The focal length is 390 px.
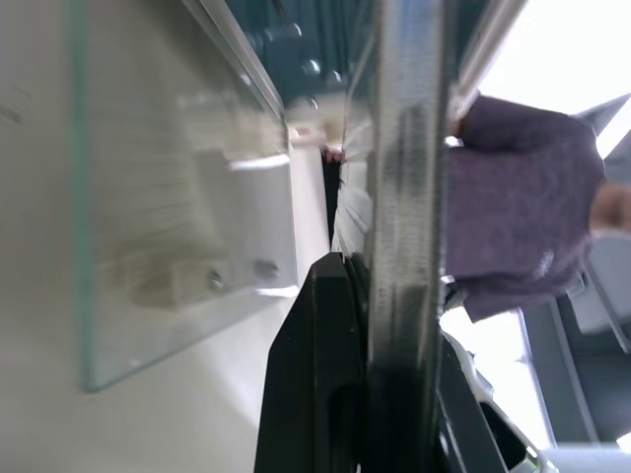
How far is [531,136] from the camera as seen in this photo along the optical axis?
897mm

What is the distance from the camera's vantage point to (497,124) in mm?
899

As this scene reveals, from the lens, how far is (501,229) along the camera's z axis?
92.5 centimetres

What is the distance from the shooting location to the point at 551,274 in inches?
38.38

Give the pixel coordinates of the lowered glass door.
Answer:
(188,226)

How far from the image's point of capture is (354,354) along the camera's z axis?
0.061 meters

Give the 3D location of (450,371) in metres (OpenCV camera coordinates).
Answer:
(0.022, 0.022, 0.064)

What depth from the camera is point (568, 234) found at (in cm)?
93.3

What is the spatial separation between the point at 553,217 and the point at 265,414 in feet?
3.413

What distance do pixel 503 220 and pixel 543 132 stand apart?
0.727 ft

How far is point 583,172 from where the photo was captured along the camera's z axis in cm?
91.1

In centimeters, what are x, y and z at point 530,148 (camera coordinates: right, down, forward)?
(50.6, -21.1, 90.4)

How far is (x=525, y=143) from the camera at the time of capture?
90.2 centimetres
